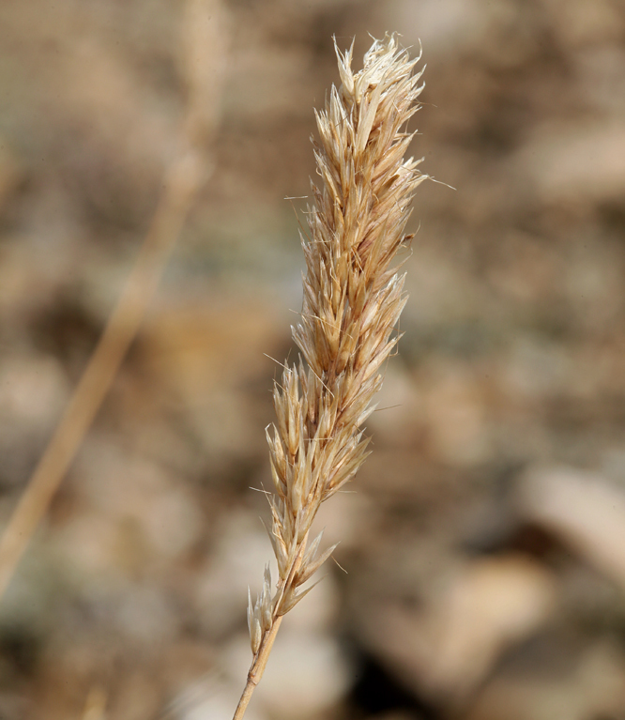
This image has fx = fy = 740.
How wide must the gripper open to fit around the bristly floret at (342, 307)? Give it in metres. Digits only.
0.009

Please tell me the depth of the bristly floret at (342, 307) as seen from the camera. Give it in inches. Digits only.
3.0

